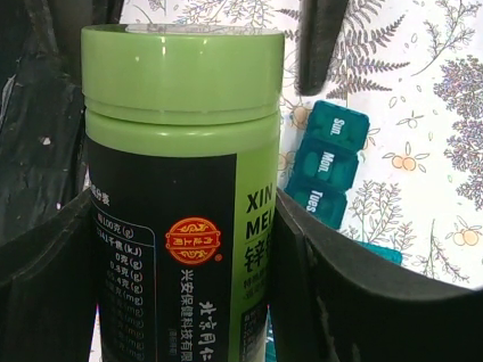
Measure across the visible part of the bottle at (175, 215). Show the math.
Physical size ≈ 4.4 cm
Endpoints: (93, 215), (272, 215)
Size in pixels = 272 - 93 = 179 px
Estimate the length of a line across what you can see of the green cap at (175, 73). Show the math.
Physical size ≈ 4.5 cm
Endpoints: (84, 72), (282, 76)
Size in pixels = √((282 - 84)² + (76 - 72)²) = 198 px
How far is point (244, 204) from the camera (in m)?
0.10
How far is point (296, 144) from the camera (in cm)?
32.6
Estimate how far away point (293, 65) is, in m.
0.35
